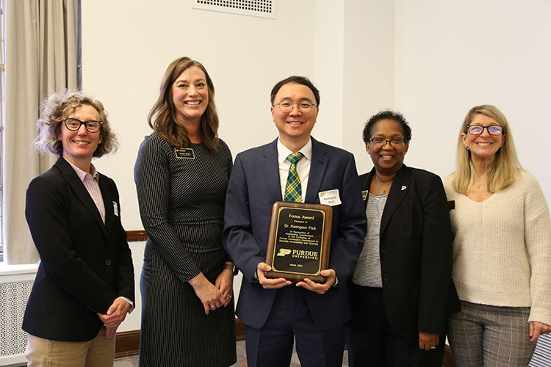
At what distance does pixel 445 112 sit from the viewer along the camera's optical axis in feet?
11.1

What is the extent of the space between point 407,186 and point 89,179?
1490 mm

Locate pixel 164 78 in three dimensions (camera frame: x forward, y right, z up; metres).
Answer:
(1.96, -0.52, 0.50)

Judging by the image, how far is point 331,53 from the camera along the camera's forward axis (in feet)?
13.0

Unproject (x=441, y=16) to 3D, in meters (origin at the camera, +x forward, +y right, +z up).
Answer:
(3.46, 1.38, 1.39)

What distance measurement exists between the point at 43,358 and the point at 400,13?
3847 mm

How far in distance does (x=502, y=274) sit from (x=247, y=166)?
4.11ft

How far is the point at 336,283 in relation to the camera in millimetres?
1731

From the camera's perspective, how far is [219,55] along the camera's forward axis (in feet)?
12.7

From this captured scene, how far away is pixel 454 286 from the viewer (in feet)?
6.53

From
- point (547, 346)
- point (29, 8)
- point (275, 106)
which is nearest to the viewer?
point (275, 106)

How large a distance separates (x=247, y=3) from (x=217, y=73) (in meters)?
0.74

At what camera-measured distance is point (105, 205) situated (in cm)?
191

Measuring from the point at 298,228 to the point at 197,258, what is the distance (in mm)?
526

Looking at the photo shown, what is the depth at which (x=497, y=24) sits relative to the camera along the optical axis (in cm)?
293

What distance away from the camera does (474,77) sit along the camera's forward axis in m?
3.12

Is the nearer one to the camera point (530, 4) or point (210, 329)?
point (210, 329)

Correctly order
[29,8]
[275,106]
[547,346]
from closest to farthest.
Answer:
[275,106] < [547,346] < [29,8]

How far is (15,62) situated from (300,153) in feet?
9.00

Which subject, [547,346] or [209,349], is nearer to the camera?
[209,349]

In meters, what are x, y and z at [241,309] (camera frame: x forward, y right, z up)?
(1.84, -0.15, -0.56)

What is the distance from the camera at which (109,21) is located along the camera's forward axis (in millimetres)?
3525

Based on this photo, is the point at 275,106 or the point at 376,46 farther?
the point at 376,46
